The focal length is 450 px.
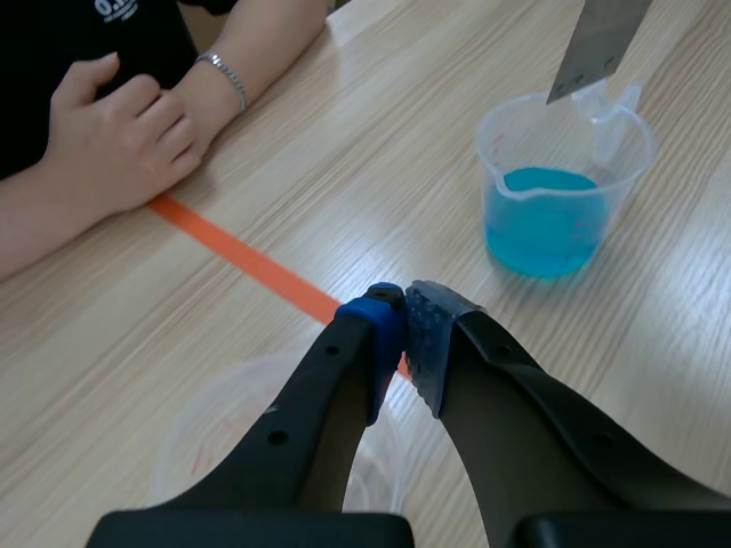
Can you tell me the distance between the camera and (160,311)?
12.86 inches

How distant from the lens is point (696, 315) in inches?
10.52

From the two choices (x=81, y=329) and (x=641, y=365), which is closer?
(x=641, y=365)

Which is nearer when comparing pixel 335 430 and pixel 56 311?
pixel 335 430

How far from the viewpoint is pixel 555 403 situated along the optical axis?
7.2 cm

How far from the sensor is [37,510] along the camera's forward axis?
9.94 inches

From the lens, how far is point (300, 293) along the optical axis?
0.32 meters

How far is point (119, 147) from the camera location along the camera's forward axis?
34.5 cm

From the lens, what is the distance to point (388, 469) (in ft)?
0.79

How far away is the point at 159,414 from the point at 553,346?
24.5 cm

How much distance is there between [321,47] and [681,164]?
15.81 inches

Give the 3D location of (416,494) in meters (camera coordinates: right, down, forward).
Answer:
(0.025, 0.109, 0.230)

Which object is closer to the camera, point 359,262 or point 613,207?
point 613,207

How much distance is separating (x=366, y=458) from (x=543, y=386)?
18.7 cm

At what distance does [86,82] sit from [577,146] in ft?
1.21

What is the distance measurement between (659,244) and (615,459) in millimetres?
295

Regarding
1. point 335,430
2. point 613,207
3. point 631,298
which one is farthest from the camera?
point 631,298

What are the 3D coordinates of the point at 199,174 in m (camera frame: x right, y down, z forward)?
(-0.158, -0.102, 0.419)

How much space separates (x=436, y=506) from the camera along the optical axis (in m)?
0.23

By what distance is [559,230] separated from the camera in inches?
9.88

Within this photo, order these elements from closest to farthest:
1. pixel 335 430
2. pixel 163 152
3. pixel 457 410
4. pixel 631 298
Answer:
1. pixel 335 430
2. pixel 457 410
3. pixel 631 298
4. pixel 163 152

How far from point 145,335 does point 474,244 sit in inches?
9.53

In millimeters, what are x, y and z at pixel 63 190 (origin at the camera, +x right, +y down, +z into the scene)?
(-244, -75, 355)
